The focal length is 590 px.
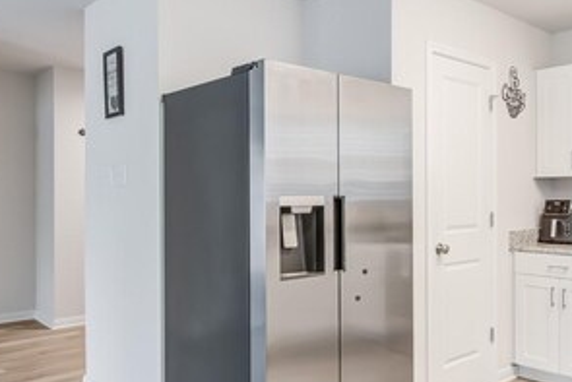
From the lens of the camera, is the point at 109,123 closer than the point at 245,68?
No

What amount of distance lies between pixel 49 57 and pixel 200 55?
2673mm

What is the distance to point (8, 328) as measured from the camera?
5.78 metres

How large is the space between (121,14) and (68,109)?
258 cm

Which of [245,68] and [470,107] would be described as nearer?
[245,68]

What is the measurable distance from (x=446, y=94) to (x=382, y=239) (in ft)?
3.61

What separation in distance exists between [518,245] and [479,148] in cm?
76

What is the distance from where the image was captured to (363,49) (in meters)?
3.24

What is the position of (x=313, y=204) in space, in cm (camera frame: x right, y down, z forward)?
(13, 6, 255)

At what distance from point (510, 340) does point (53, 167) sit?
4.31 m

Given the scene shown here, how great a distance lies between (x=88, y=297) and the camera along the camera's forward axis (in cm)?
391

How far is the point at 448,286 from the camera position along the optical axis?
3.40 m

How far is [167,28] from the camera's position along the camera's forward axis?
3.09 meters

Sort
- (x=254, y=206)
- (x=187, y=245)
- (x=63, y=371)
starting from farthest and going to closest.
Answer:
(x=63, y=371)
(x=187, y=245)
(x=254, y=206)

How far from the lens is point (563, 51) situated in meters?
4.23

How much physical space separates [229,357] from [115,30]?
204 cm

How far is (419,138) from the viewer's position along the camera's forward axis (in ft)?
10.6

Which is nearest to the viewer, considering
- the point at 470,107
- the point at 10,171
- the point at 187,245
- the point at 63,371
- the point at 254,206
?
the point at 254,206

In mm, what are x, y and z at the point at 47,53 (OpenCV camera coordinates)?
(-1990, -1170, 5171)

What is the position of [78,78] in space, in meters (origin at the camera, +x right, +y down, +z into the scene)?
(-1.95, -1.08, 5.82)

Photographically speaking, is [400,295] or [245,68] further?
[400,295]

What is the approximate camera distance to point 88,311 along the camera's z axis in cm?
393

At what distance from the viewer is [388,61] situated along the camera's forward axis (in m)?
3.07
